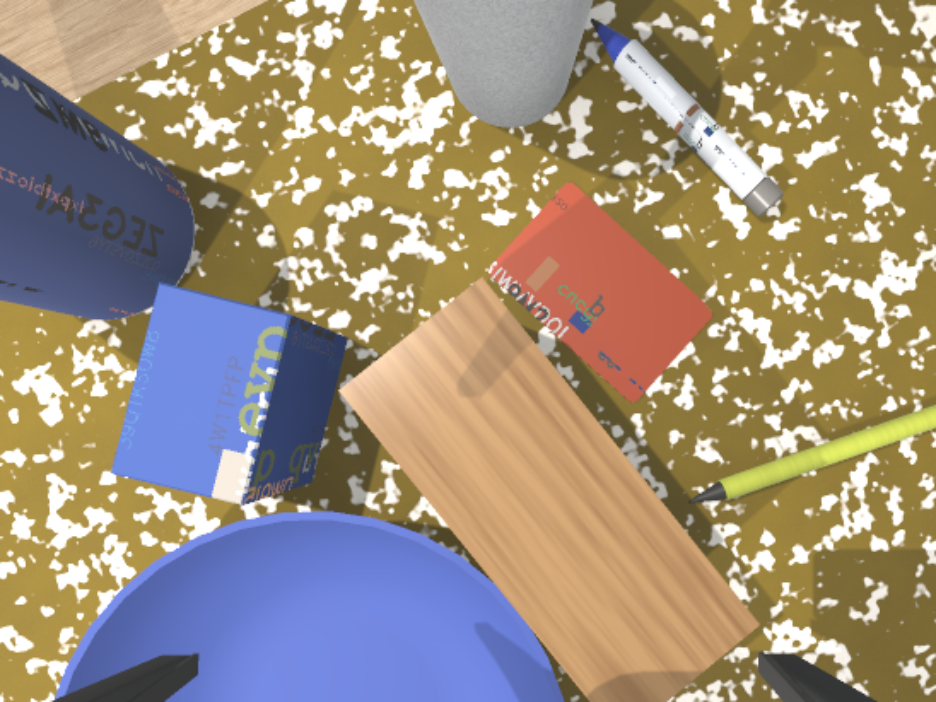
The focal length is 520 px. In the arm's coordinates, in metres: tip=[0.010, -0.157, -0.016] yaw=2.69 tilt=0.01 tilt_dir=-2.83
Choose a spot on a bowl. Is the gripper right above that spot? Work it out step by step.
Bowl: at (327, 684)
Spot straight below the gripper: (499, 570)
Offset right in the image ≈ -0.076 m
Offset up in the image ≈ -0.066 m
Image right, in the arm's axes = (cos(yaw), sin(yaw)) = (cos(2.69), sin(2.69)) = (-0.900, 0.436)
Image up, in the arm's axes = (-sin(yaw), cos(yaw)) = (-0.436, -0.900)
Move = offset right × image right + offset up × image up = -0.076 × (-0.900, 0.436) + (-0.066) × (-0.436, -0.900) = (0.097, 0.026) m
Target = tip + move = (0.010, -0.157) + (0.097, 0.026) = (0.107, -0.131) m
Distance to move = √(0.097² + 0.026²) = 0.100 m
Lined up (within 0.02 m)? 0.100 ≥ 0.02, so no
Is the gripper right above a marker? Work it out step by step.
Marker: at (690, 120)
Spot straight below the gripper: (499, 570)
Offset right in the image ≈ 0.074 m
Offset up in the image ≈ 0.170 m
Image right, in the arm's axes = (cos(yaw), sin(yaw)) = (cos(2.69), sin(2.69)) = (-0.900, 0.436)
Image up, in the arm's axes = (-sin(yaw), cos(yaw)) = (-0.436, -0.900)
Move = offset right × image right + offset up × image up = 0.074 × (-0.900, 0.436) + 0.170 × (-0.436, -0.900) = (-0.141, -0.121) m
Target = tip + move = (0.010, -0.157) + (-0.141, -0.121) = (-0.131, -0.278) m
Distance to move = √((-0.141)² + (-0.121)²) = 0.186 m
Lined up (within 0.02 m)? 0.186 ≥ 0.02, so no
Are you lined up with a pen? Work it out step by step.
Pen: at (842, 448)
Spot straight below the gripper: (499, 570)
Offset right in the image ≈ 0.141 m
Offset up in the image ≈ 0.035 m
Image right, in the arm's axes = (cos(yaw), sin(yaw)) = (cos(2.69), sin(2.69)) = (-0.900, 0.436)
Image up, in the arm's axes = (-sin(yaw), cos(yaw)) = (-0.436, -0.900)
Move = offset right × image right + offset up × image up = 0.141 × (-0.900, 0.436) + 0.035 × (-0.436, -0.900) = (-0.142, 0.030) m
Target = tip + move = (0.010, -0.157) + (-0.142, 0.030) = (-0.132, -0.127) m
Distance to move = √((-0.142)² + 0.030²) = 0.145 m
Lined up (within 0.02 m)? 0.145 ≥ 0.02, so no
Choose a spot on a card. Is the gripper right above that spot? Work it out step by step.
Card: at (600, 292)
Spot straight below the gripper: (499, 570)
Offset right in the image ≈ 0.039 m
Offset up in the image ≈ 0.101 m
Image right, in the arm's axes = (cos(yaw), sin(yaw)) = (cos(2.69), sin(2.69)) = (-0.900, 0.436)
Image up, in the arm's axes = (-sin(yaw), cos(yaw)) = (-0.436, -0.900)
Move = offset right × image right + offset up × image up = 0.039 × (-0.900, 0.436) + 0.101 × (-0.436, -0.900) = (-0.079, -0.074) m
Target = tip + move = (0.010, -0.157) + (-0.079, -0.074) = (-0.069, -0.231) m
Distance to move = √((-0.079)² + (-0.074)²) = 0.108 m
Lined up (within 0.02 m)? 0.108 ≥ 0.02, so no
